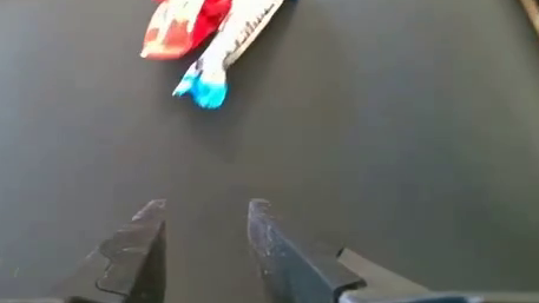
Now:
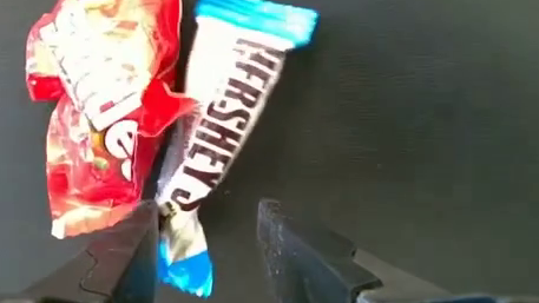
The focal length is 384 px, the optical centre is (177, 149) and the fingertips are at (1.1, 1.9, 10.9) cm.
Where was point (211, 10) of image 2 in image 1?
out of view
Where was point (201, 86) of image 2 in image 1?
[236, 11]
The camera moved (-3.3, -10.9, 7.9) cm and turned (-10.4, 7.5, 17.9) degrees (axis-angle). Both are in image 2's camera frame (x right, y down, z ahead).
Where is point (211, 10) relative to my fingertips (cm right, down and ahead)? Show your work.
In image 1: out of view, so can't triangulate
Estimated depth ≈ 10.9 cm
Right of the camera = (x − centre x) × depth ÷ focal length = (211 − 177) × 10.9 ÷ 384 = 1.0 cm
Down from the camera = (y − centre y) × depth ÷ focal length = (10 − 149) × 10.9 ÷ 384 = -3.9 cm
From the fingertips = (right, down, depth) − fingertips = (1.0, -3.9, 10.9) − (1.1, 1.9, 10.9) = (-0.1, -5.8, 0.0) cm
If I closed now, would that point be between the fingertips? no
